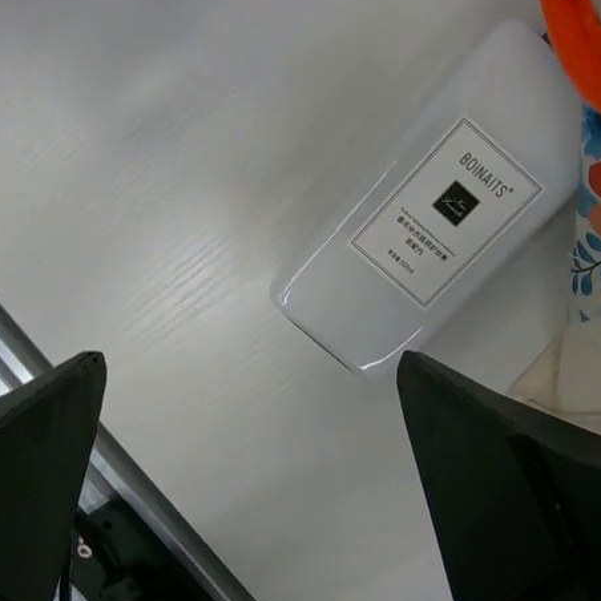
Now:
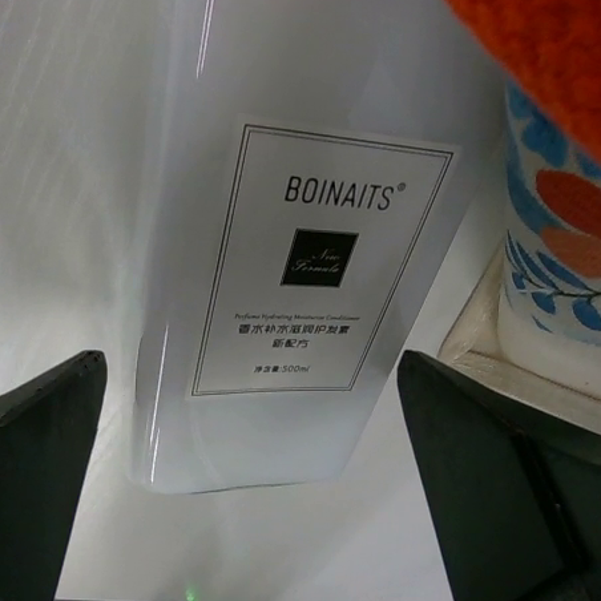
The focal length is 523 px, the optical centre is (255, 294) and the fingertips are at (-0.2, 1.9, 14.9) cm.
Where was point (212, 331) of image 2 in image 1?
[386, 210]
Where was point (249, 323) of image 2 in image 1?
[404, 218]
